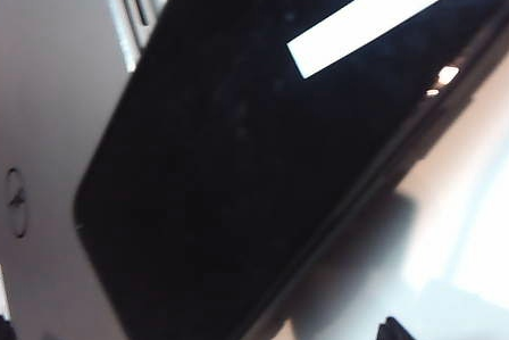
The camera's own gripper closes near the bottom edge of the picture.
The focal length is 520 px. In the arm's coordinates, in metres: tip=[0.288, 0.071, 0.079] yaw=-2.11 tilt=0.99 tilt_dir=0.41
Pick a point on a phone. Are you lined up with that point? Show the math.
Phone: at (331, 91)
Where the gripper would land, going straight down: (359, 287)
Error right in the image ≈ 0.009 m (measured parallel to the ground, though from here the point appears left of the landing spot)
Error up in the image ≈ 0.046 m
Image right, in the arm's axes = (cos(yaw), sin(yaw)) = (cos(-2.11), sin(-2.11)) = (-0.513, -0.858)
Image up, in the arm's axes = (-sin(yaw), cos(yaw)) = (0.858, -0.513)
Move = error right * image right + error up * image up = 0.009 * (-0.513, -0.858) + 0.046 * (0.858, -0.513) = (0.035, -0.031) m
Goal = tip + move = (0.288, 0.071) + (0.035, -0.031) = (0.323, 0.040) m
Length of the move = sqrt(0.035^2 + (-0.031)^2) = 0.047 m
Lined up (within 0.02 m)? 0.047 >= 0.02, so no
